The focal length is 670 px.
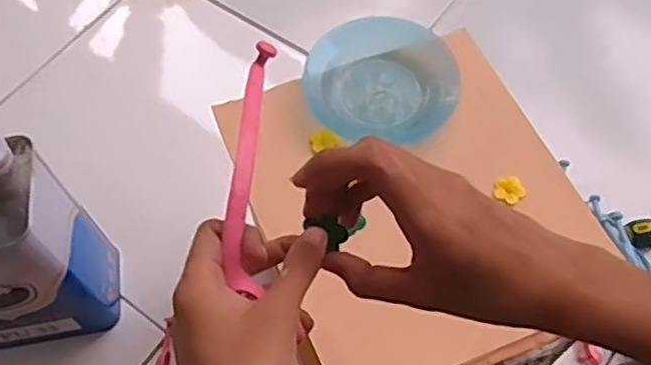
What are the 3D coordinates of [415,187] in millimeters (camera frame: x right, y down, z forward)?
(38, 2, 281)

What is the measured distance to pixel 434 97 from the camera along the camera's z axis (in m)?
0.550

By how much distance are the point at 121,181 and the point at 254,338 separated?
620 mm

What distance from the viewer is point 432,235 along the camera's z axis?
28.3 cm

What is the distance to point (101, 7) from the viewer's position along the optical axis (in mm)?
943

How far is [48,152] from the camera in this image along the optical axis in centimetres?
84.2

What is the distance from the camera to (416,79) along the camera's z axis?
56.9cm

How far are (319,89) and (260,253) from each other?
10.75 inches

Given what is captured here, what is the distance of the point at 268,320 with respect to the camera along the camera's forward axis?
11.41 inches

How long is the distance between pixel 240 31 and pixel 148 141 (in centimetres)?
19.8

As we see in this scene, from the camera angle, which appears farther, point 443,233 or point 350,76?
point 350,76

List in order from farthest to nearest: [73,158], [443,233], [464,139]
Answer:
[73,158] → [464,139] → [443,233]

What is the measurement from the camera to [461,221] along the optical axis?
28.4 cm

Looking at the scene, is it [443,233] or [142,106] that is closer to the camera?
[443,233]

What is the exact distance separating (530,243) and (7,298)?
1.618 feet

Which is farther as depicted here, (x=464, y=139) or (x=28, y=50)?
(x=28, y=50)

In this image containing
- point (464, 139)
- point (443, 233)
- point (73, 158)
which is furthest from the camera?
point (73, 158)

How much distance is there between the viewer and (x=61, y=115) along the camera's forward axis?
34.20 inches

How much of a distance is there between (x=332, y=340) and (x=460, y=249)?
21.4 cm

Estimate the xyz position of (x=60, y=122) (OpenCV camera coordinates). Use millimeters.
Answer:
(-344, -78, 866)

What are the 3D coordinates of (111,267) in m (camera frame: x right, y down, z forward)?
(-0.234, 0.093, 0.732)

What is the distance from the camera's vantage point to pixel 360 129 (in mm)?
551

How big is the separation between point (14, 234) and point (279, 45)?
47.9 cm
